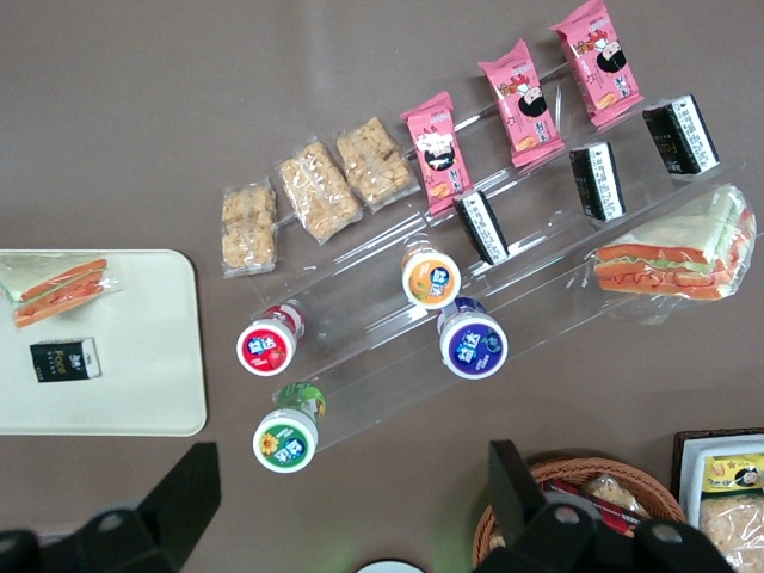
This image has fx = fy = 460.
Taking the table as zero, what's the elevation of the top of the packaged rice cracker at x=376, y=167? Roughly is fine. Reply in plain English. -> Its top is 0.06 meters up.
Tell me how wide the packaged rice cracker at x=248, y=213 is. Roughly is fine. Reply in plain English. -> I'd put it at 0.07 meters.
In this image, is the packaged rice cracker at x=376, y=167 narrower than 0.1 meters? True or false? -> true
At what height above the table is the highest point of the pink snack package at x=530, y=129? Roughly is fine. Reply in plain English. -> Its top is 0.07 meters up.
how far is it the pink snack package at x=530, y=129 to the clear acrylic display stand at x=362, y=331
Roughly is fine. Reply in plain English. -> It comes to 0.32 meters.
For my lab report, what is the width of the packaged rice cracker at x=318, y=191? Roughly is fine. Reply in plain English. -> 0.07 meters or so.
